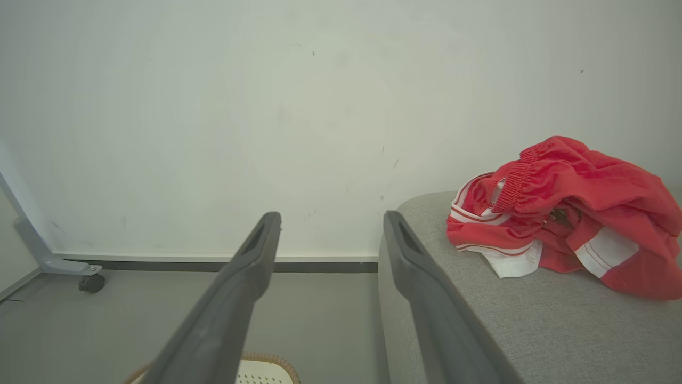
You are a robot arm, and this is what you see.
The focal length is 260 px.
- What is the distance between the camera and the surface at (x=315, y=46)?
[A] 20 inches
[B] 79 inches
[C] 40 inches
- [A]
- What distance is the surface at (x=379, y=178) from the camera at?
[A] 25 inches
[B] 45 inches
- [A]
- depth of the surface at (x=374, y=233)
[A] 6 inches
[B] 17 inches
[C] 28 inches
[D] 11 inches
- [C]
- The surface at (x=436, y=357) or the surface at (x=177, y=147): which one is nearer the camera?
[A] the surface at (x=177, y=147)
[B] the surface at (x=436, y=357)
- [B]
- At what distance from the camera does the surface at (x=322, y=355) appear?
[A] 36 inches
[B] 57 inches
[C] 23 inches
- [C]
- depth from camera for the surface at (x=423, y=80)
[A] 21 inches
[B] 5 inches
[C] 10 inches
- [A]
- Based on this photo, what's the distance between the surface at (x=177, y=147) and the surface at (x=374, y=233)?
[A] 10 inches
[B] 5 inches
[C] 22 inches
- [C]
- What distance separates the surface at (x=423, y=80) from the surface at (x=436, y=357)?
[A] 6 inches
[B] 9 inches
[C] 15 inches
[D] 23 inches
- [D]
